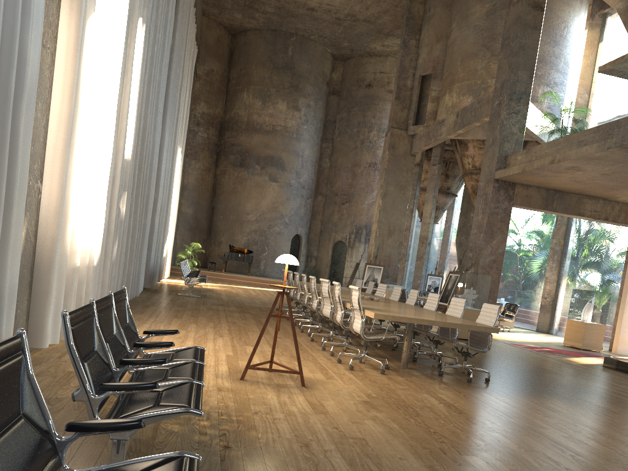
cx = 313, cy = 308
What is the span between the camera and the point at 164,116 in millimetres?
13227

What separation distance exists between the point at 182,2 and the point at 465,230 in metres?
12.4

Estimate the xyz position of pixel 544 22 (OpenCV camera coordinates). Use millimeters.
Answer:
(6671, -8285, 15612)

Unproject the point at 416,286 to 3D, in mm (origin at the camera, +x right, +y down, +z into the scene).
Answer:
(3683, -799, 19324)

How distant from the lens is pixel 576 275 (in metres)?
36.4

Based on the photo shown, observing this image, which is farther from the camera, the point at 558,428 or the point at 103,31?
the point at 103,31

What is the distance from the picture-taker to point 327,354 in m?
7.60

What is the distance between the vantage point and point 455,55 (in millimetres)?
16983

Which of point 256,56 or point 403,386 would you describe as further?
point 256,56

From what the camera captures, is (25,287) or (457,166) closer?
(25,287)

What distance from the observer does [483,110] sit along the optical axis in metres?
14.4

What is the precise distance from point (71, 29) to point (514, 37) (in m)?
11.2

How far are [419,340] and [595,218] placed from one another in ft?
20.4

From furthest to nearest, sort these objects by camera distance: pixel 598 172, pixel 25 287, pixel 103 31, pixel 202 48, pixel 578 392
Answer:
1. pixel 202 48
2. pixel 598 172
3. pixel 578 392
4. pixel 103 31
5. pixel 25 287

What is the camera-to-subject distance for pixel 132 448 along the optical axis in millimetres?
3163

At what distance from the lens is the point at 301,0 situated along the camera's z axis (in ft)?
70.3

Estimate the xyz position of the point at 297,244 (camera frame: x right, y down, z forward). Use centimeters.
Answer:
(-83, -317, 2667)

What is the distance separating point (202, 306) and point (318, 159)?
56.4 feet

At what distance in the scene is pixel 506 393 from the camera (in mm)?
6512

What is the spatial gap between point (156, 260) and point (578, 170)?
10.4m

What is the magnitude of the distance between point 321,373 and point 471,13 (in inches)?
589

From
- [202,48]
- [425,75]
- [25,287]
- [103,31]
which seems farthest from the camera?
[202,48]

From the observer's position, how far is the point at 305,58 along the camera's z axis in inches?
984
